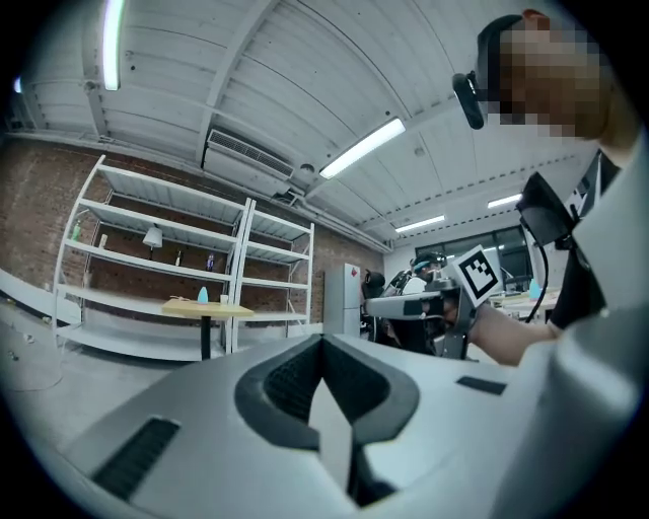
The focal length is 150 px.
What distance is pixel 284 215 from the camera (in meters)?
2.865

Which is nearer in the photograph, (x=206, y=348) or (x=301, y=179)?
(x=206, y=348)

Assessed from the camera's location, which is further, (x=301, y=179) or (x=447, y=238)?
(x=447, y=238)

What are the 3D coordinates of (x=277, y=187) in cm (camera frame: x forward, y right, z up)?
(230.9, -76.5, 117.8)

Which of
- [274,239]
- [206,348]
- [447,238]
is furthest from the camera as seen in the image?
[447,238]

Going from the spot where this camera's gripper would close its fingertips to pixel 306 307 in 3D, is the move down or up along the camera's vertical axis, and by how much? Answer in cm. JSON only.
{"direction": "down", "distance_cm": 62.5}

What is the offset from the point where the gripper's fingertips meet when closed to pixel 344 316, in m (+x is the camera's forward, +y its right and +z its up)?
(2.522, 0.352, -0.988)

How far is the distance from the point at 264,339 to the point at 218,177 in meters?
2.577

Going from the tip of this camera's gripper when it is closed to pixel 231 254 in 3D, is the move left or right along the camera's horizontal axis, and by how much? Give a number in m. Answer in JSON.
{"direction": "left", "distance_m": 1.243}

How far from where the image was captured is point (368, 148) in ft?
4.933

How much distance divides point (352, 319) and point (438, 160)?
3.181 metres

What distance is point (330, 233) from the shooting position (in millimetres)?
3671

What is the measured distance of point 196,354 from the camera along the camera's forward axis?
1.150 m

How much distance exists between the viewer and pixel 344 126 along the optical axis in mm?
1577

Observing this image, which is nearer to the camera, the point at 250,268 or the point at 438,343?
the point at 438,343

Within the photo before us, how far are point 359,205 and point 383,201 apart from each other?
55.0 centimetres

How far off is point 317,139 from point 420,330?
2380 millimetres

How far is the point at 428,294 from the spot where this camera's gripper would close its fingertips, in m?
0.137

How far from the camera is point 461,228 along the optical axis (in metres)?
3.749

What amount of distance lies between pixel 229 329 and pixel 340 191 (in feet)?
9.496

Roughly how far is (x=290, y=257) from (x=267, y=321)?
109.0 centimetres

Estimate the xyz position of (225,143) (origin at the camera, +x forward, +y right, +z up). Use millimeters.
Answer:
(1469, -1252, 1472)

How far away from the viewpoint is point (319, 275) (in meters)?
3.205

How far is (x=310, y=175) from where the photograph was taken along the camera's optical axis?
2495 millimetres

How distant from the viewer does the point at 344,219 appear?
3.979m

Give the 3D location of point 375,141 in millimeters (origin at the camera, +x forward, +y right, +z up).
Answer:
(1406, 572, 1308)

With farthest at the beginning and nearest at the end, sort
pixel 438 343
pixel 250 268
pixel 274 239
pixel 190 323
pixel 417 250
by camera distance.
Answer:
pixel 417 250
pixel 274 239
pixel 250 268
pixel 190 323
pixel 438 343
